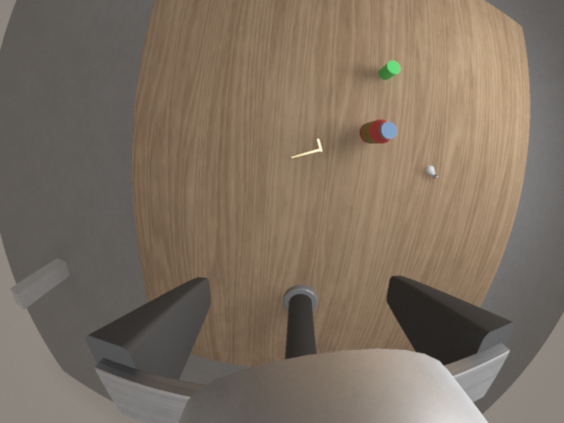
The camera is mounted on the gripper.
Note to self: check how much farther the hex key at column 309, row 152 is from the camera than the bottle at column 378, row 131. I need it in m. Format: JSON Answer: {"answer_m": 0.110}
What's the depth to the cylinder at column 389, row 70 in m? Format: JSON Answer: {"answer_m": 0.380}
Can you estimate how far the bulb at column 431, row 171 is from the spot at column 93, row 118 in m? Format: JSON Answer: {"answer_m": 1.954}
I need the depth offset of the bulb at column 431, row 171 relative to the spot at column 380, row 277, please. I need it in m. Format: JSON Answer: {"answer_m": -0.103}
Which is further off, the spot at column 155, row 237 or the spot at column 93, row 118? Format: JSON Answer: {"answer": "spot at column 93, row 118"}
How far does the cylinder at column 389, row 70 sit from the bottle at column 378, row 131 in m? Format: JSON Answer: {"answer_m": 0.148}
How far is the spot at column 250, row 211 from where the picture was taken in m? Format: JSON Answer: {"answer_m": 0.537}
